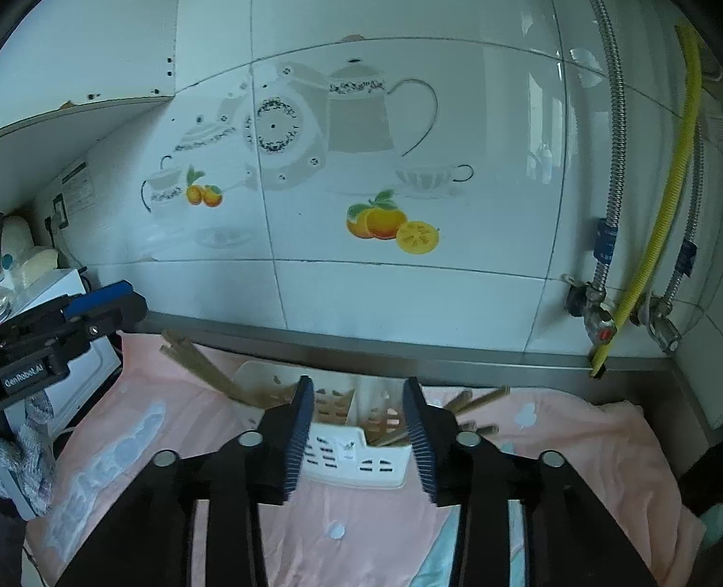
[request] please estimate depth for the spot at x=160, y=304
[reply] Roughly 18.0 inches.
[request] please estimate depth for the spot at x=438, y=545
[reply] Roughly 8.9 inches.
[request] please estimate depth for the spot at x=430, y=402
[reply] Roughly 14.2 inches.
[request] please estimate depth for the spot at x=538, y=299
[reply] Roughly 11.9 inches.
